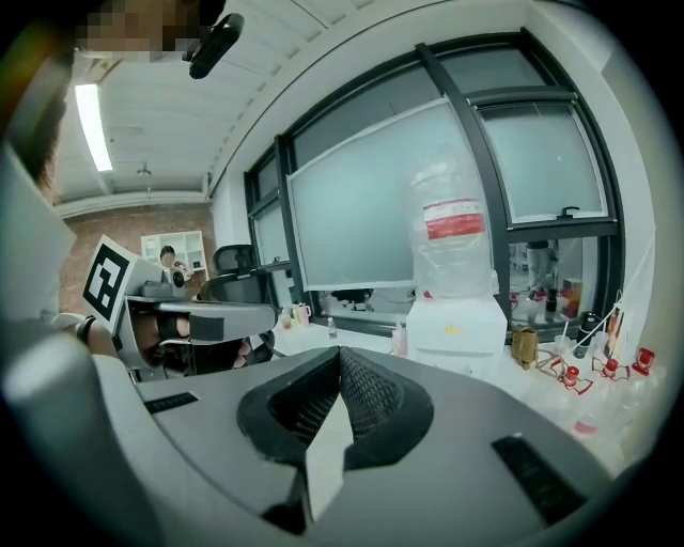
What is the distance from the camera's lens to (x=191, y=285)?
7.099 feet

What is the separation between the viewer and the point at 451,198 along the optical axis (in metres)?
0.37

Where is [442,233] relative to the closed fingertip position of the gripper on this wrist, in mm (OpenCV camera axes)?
(295, -155, 301)

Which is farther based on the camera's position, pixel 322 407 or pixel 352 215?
pixel 352 215

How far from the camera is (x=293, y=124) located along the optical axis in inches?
54.24

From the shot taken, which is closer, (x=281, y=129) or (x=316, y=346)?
(x=316, y=346)

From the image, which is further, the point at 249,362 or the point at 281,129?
the point at 281,129

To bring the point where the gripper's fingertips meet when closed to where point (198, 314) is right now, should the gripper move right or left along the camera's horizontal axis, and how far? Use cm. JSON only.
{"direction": "left", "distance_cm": 10.5}

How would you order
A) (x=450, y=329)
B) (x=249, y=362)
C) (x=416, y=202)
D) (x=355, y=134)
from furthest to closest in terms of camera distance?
1. (x=355, y=134)
2. (x=249, y=362)
3. (x=416, y=202)
4. (x=450, y=329)

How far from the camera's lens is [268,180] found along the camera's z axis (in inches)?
77.18

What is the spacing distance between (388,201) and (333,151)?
0.70 m

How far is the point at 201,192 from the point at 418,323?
3550 mm

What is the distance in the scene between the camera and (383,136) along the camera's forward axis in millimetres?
963

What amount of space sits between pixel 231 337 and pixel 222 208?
2870 mm

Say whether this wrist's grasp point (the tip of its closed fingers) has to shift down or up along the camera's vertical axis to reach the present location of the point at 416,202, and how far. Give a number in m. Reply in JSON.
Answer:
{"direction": "up", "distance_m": 0.259}

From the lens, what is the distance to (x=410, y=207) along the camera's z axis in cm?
47.5

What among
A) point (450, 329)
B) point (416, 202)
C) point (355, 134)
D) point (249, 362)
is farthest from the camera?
point (355, 134)

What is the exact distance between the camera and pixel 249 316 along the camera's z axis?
123 mm

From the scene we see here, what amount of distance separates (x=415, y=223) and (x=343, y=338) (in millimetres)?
1127

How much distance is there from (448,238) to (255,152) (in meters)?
2.44

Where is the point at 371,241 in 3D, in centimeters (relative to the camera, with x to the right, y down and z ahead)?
(22.6, -20.7, 119.6)

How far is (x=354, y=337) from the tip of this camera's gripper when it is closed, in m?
1.29

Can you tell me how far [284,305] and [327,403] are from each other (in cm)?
230.7

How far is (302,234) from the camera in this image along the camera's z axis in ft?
5.30

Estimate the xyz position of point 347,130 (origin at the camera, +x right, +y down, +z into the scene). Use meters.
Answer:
(0.055, -1.211, 1.150)

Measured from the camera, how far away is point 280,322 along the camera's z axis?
1708mm

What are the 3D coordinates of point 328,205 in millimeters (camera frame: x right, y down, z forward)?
(-114, -561, 1357)
